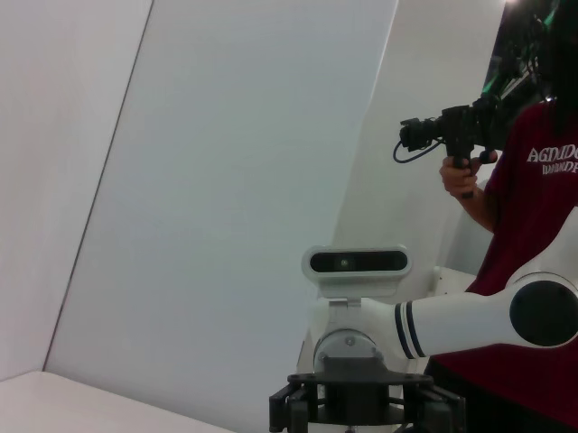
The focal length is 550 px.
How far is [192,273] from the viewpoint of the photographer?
35.84 inches

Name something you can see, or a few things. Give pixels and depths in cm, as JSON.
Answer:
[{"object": "red shirt", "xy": [533, 207], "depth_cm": 108.6}]

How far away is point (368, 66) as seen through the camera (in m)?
0.946

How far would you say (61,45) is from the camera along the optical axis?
744mm

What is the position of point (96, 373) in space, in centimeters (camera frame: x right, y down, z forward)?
(-30.1, 25.0, 89.6)

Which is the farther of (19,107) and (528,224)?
(528,224)

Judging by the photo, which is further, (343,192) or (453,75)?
(453,75)

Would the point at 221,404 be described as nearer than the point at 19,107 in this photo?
No

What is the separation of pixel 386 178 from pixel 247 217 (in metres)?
1.198

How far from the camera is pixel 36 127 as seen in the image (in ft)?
2.388

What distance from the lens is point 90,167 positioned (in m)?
0.886

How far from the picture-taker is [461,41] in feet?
6.810

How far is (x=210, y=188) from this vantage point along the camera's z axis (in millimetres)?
925

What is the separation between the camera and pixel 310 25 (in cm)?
95.2

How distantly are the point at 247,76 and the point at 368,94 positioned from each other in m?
0.209

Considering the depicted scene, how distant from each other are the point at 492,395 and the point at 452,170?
17.59 inches

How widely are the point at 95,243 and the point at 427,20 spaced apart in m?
1.646

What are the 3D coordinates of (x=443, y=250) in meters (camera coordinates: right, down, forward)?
(0.596, 0.115, 2.046)
